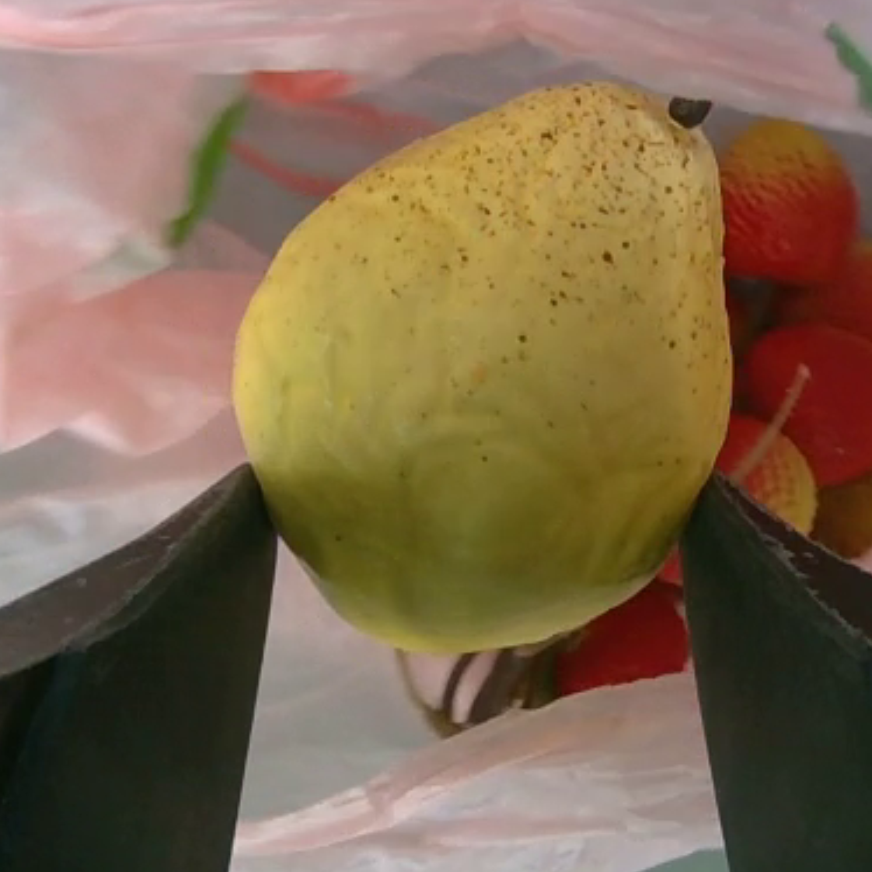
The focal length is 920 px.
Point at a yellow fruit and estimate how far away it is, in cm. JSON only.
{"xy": [483, 383], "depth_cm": 11.5}
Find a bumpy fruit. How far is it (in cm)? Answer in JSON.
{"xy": [845, 425], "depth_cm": 19.5}
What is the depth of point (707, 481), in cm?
13.2
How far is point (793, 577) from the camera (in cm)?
9.6
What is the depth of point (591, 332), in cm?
11.6
